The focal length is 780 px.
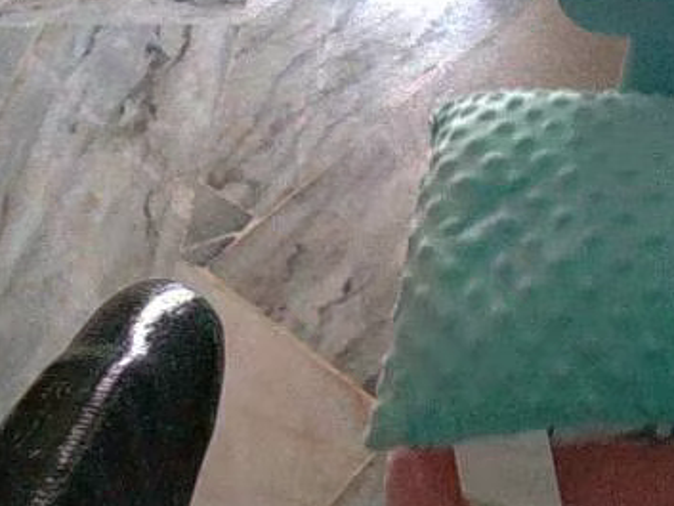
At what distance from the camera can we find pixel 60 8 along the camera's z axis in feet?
4.385

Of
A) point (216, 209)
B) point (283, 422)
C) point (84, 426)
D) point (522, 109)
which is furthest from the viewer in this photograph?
point (216, 209)

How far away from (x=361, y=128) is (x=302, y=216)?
0.585ft

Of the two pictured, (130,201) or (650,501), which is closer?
(650,501)

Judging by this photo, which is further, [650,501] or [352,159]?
[352,159]

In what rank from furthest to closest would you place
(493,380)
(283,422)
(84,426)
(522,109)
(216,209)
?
(216,209)
(283,422)
(522,109)
(493,380)
(84,426)

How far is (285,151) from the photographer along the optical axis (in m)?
1.101

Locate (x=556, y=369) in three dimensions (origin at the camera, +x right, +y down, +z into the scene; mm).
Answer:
(108, 57, 370)

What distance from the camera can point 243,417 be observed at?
0.862 m

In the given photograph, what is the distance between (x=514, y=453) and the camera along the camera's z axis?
0.380 meters

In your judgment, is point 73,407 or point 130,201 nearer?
point 73,407

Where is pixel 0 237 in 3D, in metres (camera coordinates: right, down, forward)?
(-0.430, -0.019, 1.045)

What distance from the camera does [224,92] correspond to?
1184mm

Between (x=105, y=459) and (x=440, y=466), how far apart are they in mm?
378

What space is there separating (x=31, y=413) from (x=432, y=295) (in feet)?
1.117

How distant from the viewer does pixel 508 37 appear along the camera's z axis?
122.3 centimetres

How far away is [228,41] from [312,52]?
0.451ft

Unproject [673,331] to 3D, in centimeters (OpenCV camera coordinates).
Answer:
(16.1, 3.8, 35.7)

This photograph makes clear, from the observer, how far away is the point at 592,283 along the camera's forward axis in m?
0.374

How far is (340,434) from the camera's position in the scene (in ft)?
2.755

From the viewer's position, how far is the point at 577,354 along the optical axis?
36.8 cm

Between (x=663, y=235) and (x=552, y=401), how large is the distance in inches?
3.92

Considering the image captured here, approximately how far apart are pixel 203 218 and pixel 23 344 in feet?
0.861
